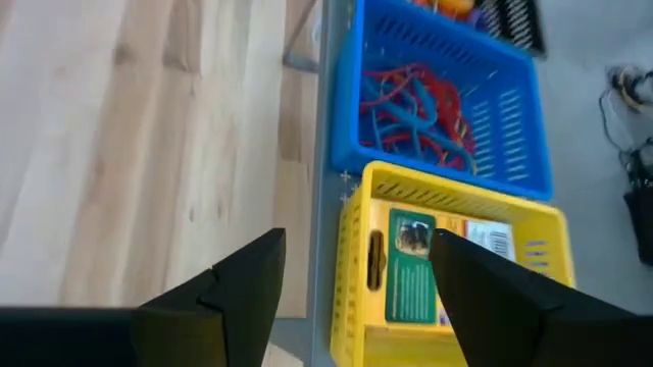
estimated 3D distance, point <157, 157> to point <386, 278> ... 261 mm
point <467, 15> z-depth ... 297 mm
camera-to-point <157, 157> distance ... 327 mm
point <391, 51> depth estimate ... 247 mm
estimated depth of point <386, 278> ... 180 mm
